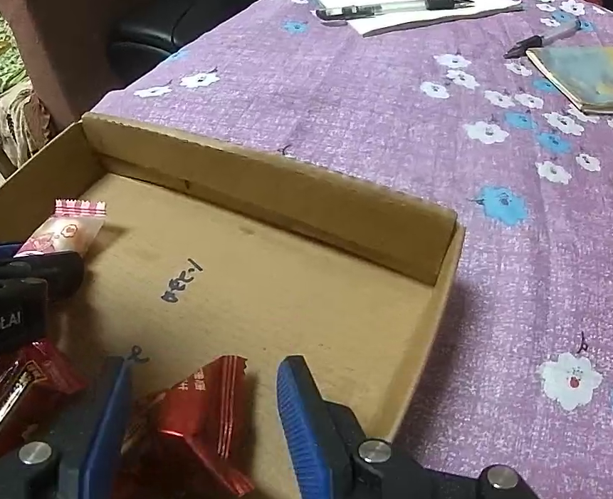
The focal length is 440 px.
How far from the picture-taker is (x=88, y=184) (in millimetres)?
226

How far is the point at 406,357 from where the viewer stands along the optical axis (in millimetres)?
148

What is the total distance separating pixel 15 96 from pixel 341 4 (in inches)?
54.07

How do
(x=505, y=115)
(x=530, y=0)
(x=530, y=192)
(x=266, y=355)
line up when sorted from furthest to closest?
(x=530, y=0) > (x=505, y=115) > (x=530, y=192) > (x=266, y=355)

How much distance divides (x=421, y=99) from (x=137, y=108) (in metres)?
0.184

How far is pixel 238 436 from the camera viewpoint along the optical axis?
13.1cm

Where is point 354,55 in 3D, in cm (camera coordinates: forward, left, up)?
(30.2, -4.1, 14.2)

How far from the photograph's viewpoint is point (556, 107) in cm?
24.7

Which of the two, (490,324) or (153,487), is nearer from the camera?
(153,487)

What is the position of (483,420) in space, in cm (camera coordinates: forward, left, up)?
(13.5, -6.4, -5.7)

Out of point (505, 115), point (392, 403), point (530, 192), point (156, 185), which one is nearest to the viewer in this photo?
point (392, 403)

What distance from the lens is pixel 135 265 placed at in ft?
0.608

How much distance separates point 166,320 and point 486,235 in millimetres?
142

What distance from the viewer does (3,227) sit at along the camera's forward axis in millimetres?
186

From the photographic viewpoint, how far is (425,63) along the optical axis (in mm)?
288

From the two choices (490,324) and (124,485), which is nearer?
(124,485)

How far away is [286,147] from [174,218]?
0.230 ft

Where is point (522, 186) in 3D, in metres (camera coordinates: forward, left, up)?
(0.202, -0.112, 0.031)

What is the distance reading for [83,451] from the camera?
7.0cm

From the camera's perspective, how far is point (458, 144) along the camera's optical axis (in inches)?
8.92

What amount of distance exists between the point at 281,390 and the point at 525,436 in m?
0.089

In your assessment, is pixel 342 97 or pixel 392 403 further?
pixel 342 97

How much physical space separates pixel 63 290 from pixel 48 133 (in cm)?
130.1
